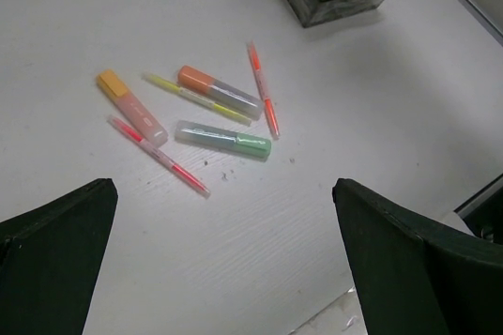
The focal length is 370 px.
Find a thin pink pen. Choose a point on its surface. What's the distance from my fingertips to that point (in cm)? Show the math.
Where the fingertips would meet: at (224, 186), depth ~ 14.9 cm
Thin pink pen: at (161, 158), depth ~ 42.3 cm
Forward = object depth - fingertip depth = 42.3 - 14.9 = 27.4 cm
Right of the fingertips ~ -8.3 cm
Down from the fingertips ~ -0.2 cm
Straight-line distance = sqrt(forward**2 + right**2 + down**2) = sqrt(27.4**2 + (-8.3)**2 + (-0.2)**2) = 28.6 cm
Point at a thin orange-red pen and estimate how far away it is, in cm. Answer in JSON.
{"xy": [263, 90], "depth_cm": 49.1}
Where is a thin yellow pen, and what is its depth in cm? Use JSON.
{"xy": [197, 98], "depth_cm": 46.7}
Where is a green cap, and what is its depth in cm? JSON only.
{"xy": [251, 145], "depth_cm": 44.5}
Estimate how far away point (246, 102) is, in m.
0.471
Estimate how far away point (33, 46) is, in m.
0.462
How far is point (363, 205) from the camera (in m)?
0.119
